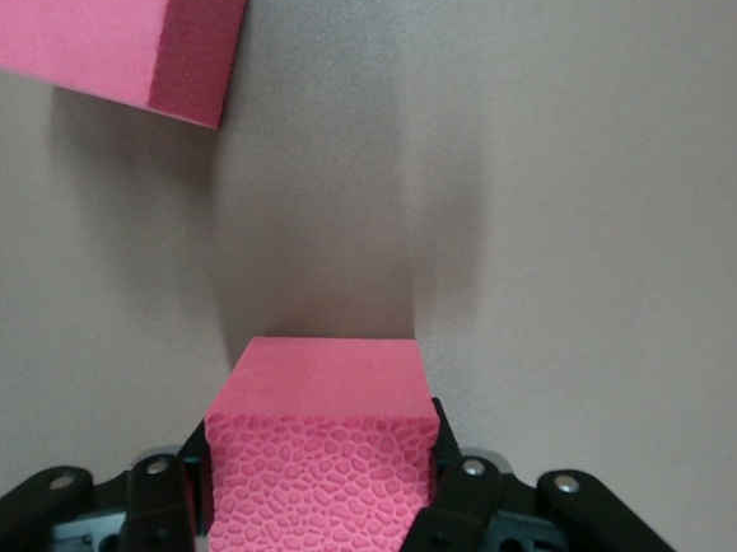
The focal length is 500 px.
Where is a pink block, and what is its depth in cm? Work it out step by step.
Pixel: (322, 425)
Opposite edges: (210, 445), (433, 445)
Span in the image = 433 - 210 = 223 px
Physical span ≈ 5.6 cm
Distance = focal length × physical span / span in the image = 500 × 5.6 / 223 = 12.6 cm
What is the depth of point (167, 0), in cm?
10.9
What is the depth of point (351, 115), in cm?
17.0
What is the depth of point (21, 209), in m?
0.17
